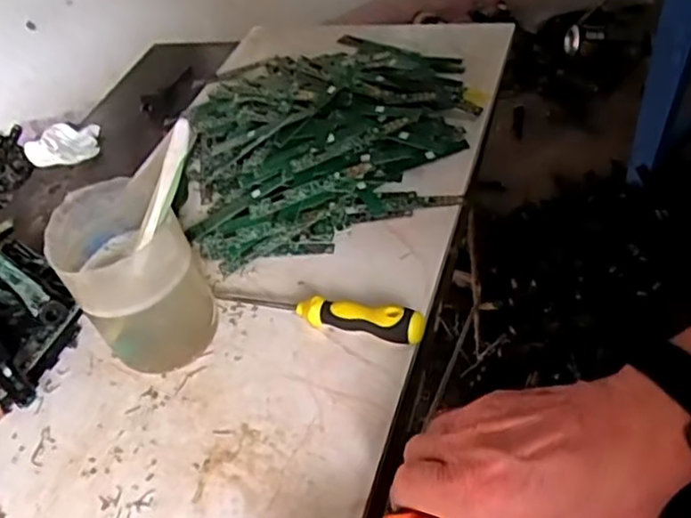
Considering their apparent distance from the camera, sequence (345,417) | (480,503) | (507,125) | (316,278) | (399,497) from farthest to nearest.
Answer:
(507,125)
(316,278)
(345,417)
(399,497)
(480,503)

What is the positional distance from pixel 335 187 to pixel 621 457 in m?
0.28

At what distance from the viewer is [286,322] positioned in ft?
1.48

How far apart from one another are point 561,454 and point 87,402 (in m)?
0.29

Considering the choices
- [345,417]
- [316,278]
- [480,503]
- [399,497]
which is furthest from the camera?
[316,278]

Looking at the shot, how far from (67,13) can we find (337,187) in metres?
0.92

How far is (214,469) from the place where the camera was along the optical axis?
0.38 m

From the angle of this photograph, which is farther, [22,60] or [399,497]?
[22,60]

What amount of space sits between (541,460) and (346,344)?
16.7cm

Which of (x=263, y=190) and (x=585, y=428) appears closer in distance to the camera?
(x=585, y=428)

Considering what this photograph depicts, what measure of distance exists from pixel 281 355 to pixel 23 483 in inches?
6.58

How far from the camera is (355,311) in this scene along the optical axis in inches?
16.70

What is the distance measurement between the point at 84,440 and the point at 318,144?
267 mm

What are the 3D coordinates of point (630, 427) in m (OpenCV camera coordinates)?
(0.119, 0.071, 0.283)

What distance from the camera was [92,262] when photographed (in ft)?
1.40

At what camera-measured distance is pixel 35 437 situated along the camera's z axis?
16.35 inches

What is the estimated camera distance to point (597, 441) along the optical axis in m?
0.28

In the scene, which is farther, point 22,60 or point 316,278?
point 22,60

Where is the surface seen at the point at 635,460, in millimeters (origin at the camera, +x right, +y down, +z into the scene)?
(119, 83, 276)

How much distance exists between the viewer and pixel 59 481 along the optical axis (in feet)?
1.28

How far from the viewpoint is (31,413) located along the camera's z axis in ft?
1.40

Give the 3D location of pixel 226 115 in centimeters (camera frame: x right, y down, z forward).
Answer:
(-10.5, -12.7, 59.6)

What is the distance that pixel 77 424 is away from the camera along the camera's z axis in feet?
1.37
